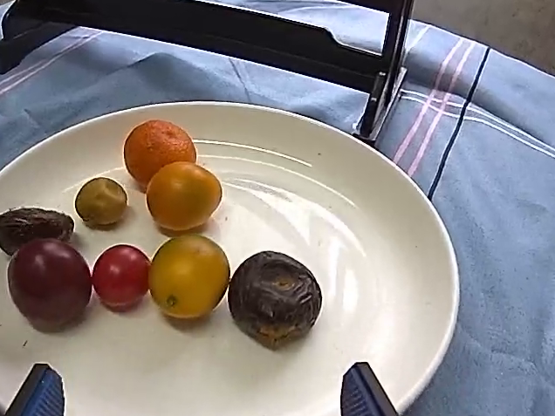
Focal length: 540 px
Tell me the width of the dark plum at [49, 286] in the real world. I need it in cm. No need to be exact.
Roughly 4cm.

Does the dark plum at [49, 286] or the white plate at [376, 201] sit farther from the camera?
The white plate.

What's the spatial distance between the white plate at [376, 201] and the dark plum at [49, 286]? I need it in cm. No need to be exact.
Roughly 19cm.

